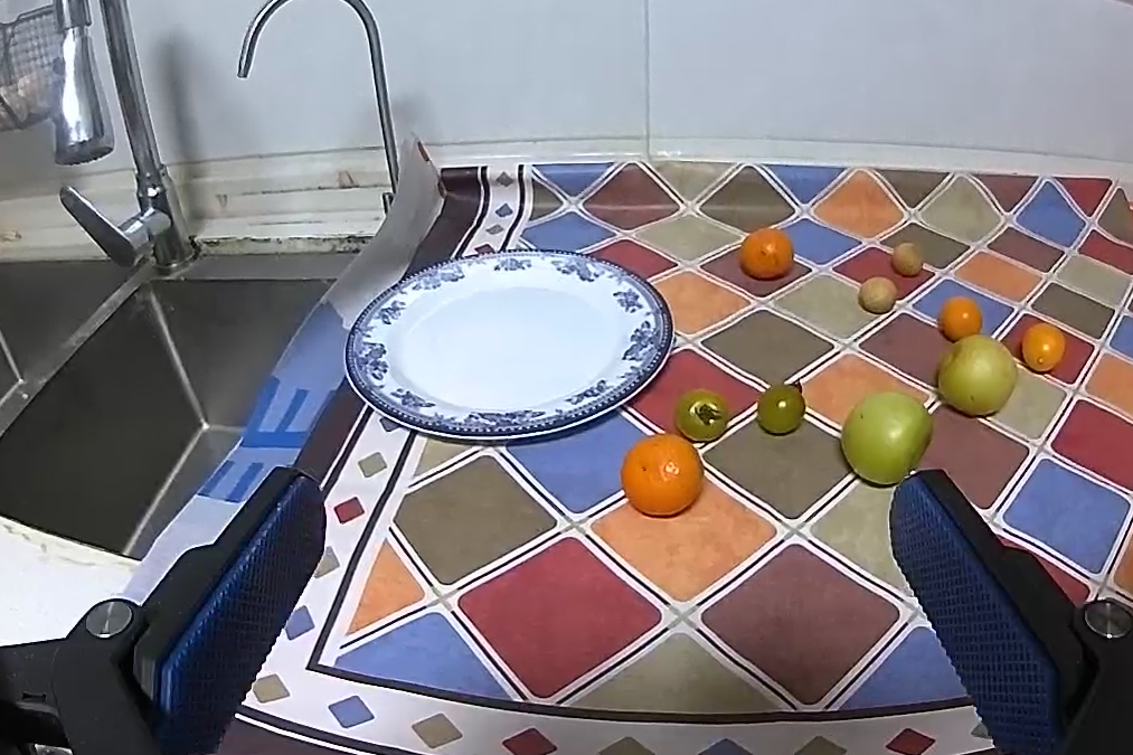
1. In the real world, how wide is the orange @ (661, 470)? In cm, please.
about 4.0 centimeters
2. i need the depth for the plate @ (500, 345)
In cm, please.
about 46.1 centimeters
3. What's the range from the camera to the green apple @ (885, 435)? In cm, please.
about 32.4 centimeters
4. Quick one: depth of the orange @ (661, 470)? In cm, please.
about 32.0 centimeters
